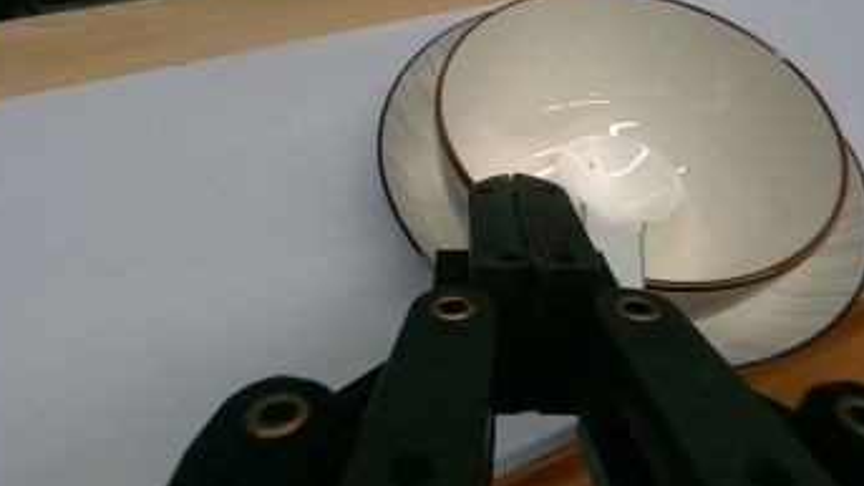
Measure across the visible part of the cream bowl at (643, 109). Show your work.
True size ≈ 11.4 cm
Edge pixels: (471, 33), (828, 230)
Size in pixels = √((828 - 471)² + (230 - 33)²) = 408 px
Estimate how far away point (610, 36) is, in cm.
19.3
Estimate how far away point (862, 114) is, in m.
0.271
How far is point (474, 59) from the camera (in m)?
0.175
